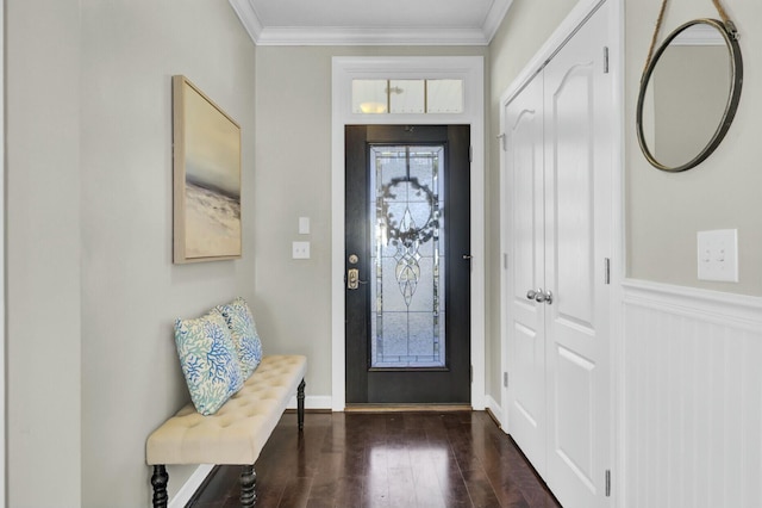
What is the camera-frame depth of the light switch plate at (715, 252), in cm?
110.2
